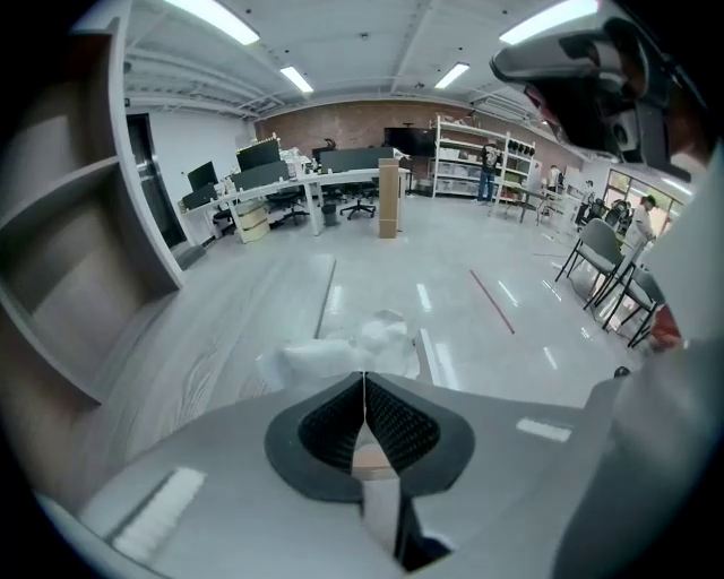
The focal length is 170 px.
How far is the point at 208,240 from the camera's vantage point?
2.590m

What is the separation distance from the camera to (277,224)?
110.39 inches

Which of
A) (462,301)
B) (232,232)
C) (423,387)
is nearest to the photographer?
(423,387)

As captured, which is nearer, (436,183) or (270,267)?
(270,267)

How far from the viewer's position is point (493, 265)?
1488mm

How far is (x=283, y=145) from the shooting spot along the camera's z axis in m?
3.573

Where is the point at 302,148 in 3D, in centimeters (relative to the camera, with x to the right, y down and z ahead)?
(-163.4, -371.2, 368.1)

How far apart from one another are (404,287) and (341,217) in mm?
2032

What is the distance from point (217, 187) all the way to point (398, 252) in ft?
8.816

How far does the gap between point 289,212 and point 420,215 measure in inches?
111.53

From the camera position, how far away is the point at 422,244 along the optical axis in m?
1.863

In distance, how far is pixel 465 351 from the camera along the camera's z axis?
855mm

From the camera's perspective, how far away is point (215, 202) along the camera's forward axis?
184.6 cm

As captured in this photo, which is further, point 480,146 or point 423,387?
point 480,146

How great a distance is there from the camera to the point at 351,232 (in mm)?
2234

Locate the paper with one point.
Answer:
(348,354)

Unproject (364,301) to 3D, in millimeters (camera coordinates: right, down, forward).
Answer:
(8, 104, 1226)

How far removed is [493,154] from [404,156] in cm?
213.6
